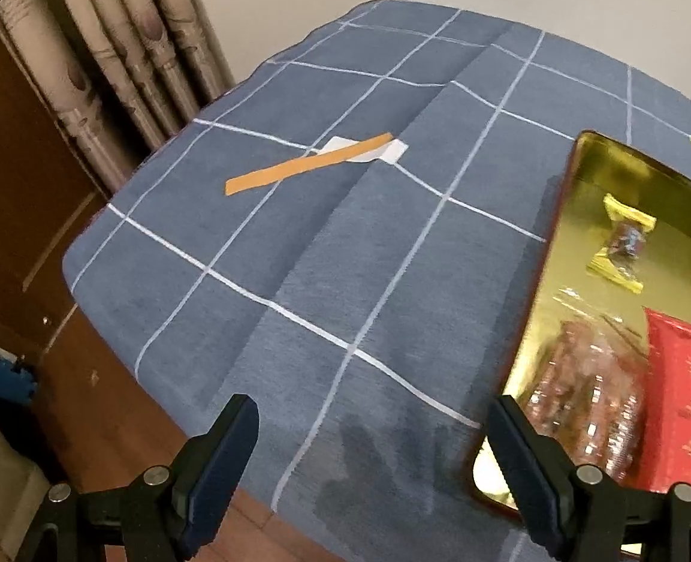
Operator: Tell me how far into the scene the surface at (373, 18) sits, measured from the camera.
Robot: It's roughly 42.2 cm from the lens.
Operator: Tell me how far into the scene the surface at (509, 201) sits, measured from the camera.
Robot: It's roughly 23.3 cm from the lens.
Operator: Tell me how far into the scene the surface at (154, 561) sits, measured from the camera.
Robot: It's roughly 4.4 cm from the lens.
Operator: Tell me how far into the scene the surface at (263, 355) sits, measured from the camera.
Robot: It's roughly 19.6 cm from the lens.
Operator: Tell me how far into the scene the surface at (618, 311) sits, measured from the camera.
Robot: It's roughly 18.0 cm from the lens.
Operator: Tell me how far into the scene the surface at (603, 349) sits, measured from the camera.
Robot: It's roughly 13.9 cm from the lens.
